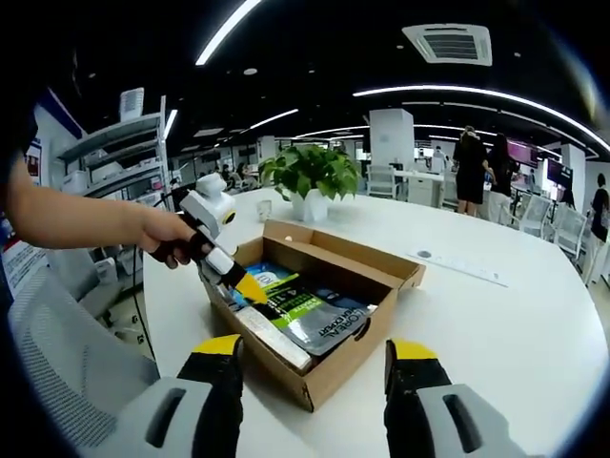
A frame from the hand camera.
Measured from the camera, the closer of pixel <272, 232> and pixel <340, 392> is pixel <340, 392>.
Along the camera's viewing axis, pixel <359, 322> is 22 centimetres out.
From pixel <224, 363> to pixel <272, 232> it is 37 centimetres.
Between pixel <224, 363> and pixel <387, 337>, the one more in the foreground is pixel <224, 363>.
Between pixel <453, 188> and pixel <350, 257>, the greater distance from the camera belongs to pixel <453, 188>.
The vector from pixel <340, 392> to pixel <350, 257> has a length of 30 centimetres.
